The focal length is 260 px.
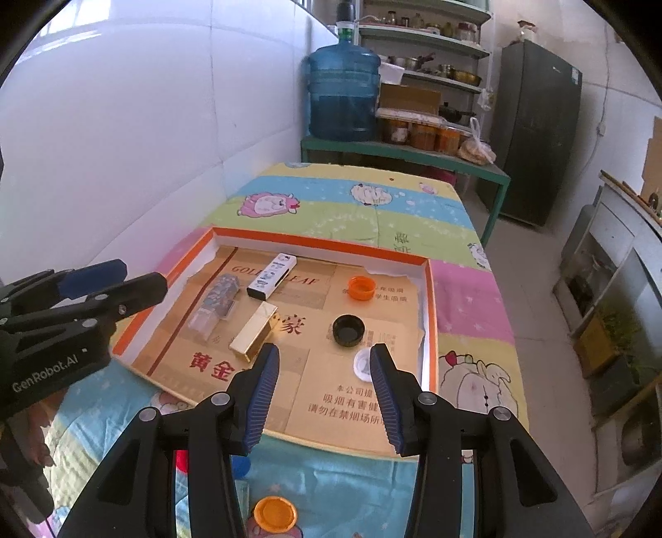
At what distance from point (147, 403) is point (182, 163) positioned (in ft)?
1.189

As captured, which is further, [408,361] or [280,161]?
[280,161]

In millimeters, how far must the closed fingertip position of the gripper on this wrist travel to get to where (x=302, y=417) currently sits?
98

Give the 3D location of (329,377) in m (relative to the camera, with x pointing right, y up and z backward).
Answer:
(0.003, -0.083, -0.216)

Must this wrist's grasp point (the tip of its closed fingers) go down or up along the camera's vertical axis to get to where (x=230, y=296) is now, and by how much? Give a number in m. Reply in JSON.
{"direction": "up", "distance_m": 0.022}

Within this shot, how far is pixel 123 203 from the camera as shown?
0.824 feet

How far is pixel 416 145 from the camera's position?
0.826m

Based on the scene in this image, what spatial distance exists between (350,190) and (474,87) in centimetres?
168.2

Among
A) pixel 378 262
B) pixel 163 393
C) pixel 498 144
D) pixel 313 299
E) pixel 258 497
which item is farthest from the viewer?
pixel 498 144

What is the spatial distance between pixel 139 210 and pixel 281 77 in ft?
1.944

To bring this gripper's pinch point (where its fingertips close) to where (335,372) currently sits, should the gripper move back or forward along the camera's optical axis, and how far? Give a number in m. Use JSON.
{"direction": "forward", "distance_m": 0.091}

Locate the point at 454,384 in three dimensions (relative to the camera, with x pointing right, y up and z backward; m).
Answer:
(0.123, -0.097, -0.210)

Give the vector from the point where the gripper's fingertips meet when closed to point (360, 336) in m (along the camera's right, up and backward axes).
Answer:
(0.031, -0.013, -0.104)

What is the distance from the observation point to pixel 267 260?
334 mm

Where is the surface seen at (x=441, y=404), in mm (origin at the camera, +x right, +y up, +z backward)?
(38, -40, -71)

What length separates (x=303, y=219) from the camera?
0.418 m

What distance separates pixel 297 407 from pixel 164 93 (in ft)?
1.476

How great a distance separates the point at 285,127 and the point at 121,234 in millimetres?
626

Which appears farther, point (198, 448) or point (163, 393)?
point (163, 393)

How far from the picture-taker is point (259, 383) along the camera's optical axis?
0.088 m

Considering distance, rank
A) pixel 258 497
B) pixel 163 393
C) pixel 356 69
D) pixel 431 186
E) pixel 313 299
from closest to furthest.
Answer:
pixel 258 497 < pixel 163 393 < pixel 313 299 < pixel 431 186 < pixel 356 69

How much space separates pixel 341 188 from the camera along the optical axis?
0.521 m

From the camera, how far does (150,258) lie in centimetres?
32.4

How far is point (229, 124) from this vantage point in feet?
1.420

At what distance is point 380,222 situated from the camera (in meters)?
0.418

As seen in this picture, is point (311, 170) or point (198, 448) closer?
point (198, 448)

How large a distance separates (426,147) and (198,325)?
95.7cm
